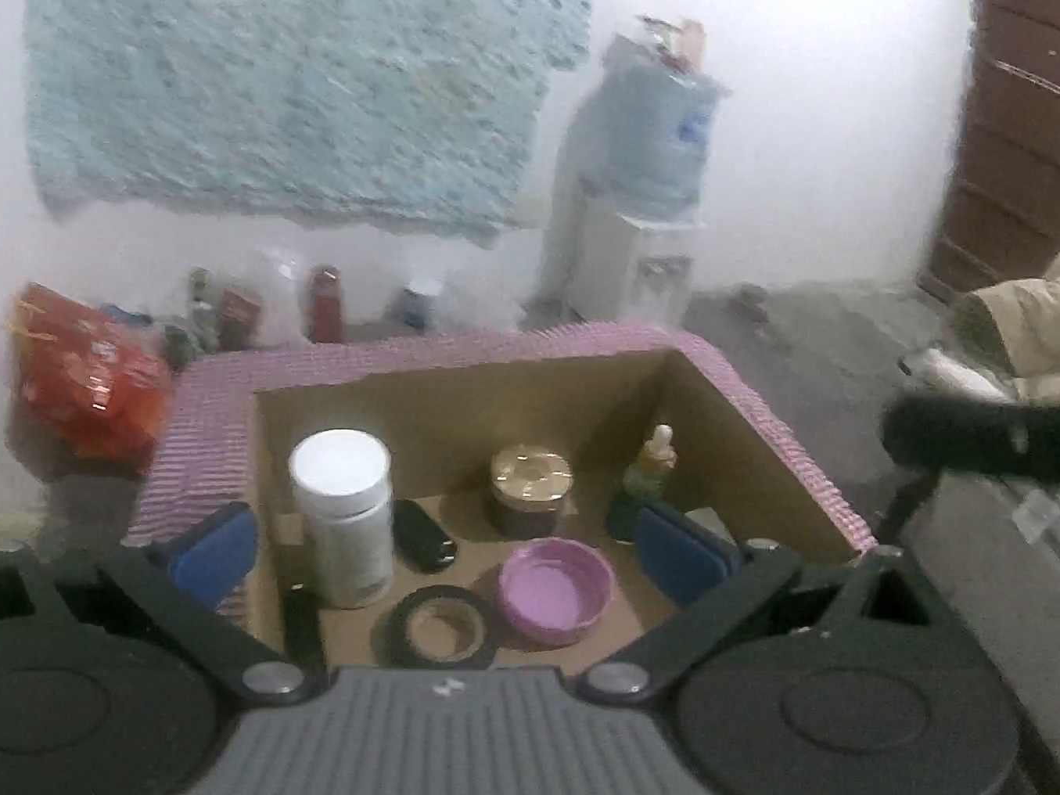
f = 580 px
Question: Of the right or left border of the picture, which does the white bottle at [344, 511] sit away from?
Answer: Right.

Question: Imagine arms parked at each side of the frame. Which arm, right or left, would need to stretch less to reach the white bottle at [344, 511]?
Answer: Left.

